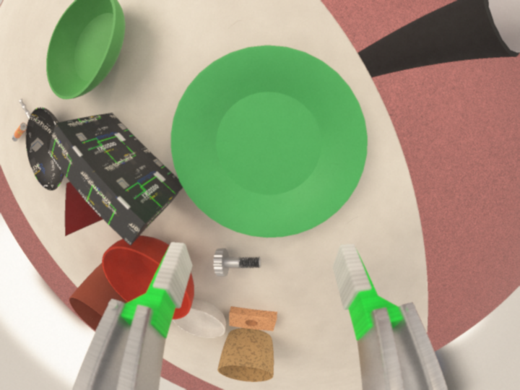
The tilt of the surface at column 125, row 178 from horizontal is 90 deg.
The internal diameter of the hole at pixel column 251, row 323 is 1.7 centimeters.
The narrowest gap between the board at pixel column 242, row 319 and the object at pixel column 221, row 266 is 7.8 centimeters.
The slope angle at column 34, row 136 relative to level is 44 deg.
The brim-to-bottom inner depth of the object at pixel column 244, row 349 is 6.3 centimeters.
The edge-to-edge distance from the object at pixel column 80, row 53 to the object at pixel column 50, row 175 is 3.4 centimeters.
